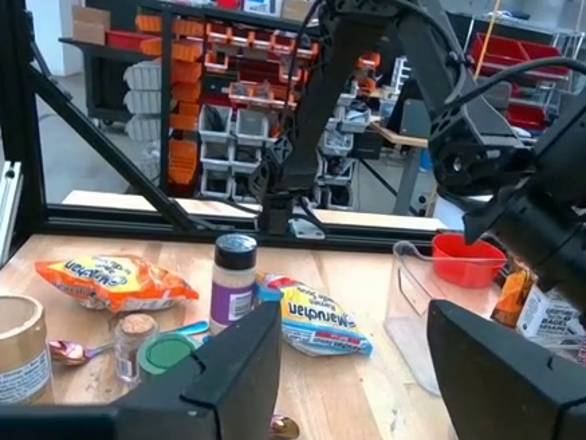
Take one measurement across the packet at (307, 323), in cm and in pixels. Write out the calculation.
Actual size ≈ 6.4 cm
Edge pixels: (295, 348), (323, 295)
Size in pixels = sqrt((323 - 295)^2 + (348 - 295)^2) = 60 px
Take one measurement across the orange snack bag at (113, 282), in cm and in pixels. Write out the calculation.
Actual size ≈ 13.7 cm
Edge pixels: (55, 286), (182, 279)
Size in pixels = sqrt((182 - 55)^2 + (286 - 279)^2) = 127 px
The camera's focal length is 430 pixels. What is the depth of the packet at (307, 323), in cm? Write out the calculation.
Distance = focal length * actual size / size in pixels = 430 * 6.4 / 60 = 45.9 cm
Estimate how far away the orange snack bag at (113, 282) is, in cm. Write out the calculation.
Distance = focal length * actual size / size in pixels = 430 * 13.7 / 127 = 46.4 cm
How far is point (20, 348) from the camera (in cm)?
29.3
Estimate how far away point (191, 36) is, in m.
2.35
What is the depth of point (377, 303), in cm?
60.2
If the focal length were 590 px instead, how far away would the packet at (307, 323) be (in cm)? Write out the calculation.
Distance = focal length * actual size / size in pixels = 590 * 6.4 / 60 = 62.9 cm
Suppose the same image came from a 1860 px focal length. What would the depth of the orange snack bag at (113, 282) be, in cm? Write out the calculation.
Distance = focal length * actual size / size in pixels = 1860 * 13.7 / 127 = 200.6 cm
